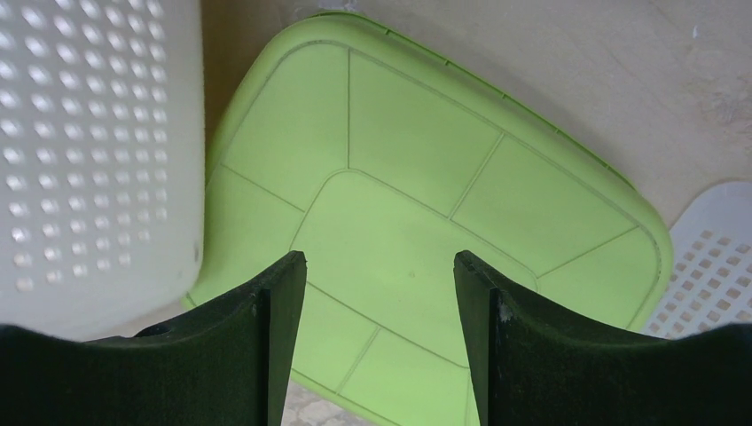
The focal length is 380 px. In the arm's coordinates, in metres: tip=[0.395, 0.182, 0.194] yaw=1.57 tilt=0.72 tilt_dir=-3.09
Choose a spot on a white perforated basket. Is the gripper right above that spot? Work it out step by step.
White perforated basket: pixel (103, 83)
Going straight down, the gripper lands at: (388, 215)
Gap right in the image ≈ -0.127 m
Gap up in the image ≈ 0.072 m
Image right, in the arm's axes = (cos(yaw), sin(yaw)) = (cos(1.57), sin(1.57)) = (0.001, 1.000)
Image up, in the arm's axes = (-sin(yaw), cos(yaw)) = (-1.000, 0.001)
Move = gap right × image right + gap up × image up = -0.127 × (0.001, 1.000) + 0.072 × (-1.000, 0.001) = (-0.072, -0.127) m
Target = tip + move = (0.395, 0.182) + (-0.072, -0.127) = (0.323, 0.055) m
Length of the move = √((-0.072)² + (-0.127)²) = 0.146 m
Lined up (within 0.02 m)? 0.146 ≥ 0.02, so no
